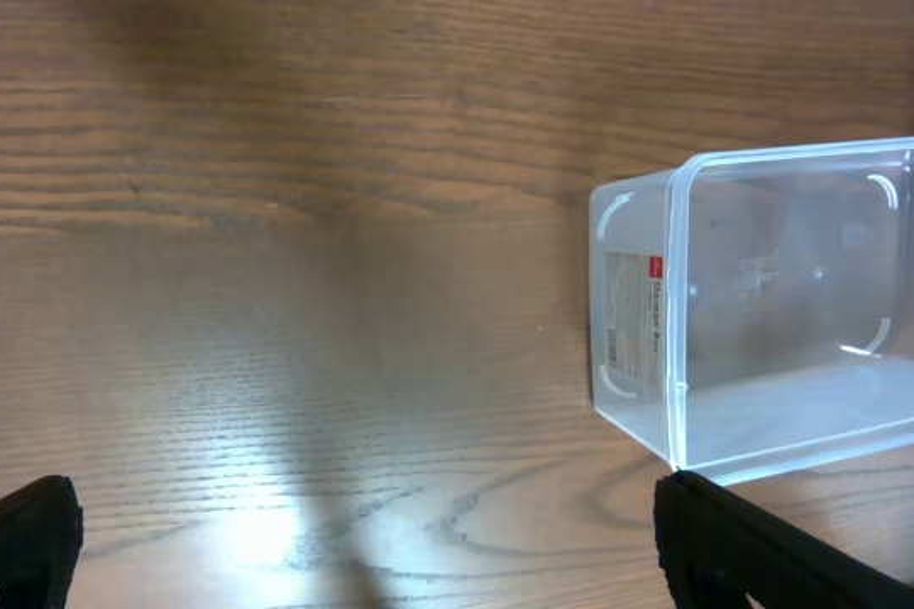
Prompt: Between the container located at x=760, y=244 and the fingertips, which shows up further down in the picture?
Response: The fingertips

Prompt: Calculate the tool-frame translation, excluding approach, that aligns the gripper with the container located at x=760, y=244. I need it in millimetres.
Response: Right: 281 millimetres, then down: 68 millimetres

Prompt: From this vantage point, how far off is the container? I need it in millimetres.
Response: 414 millimetres

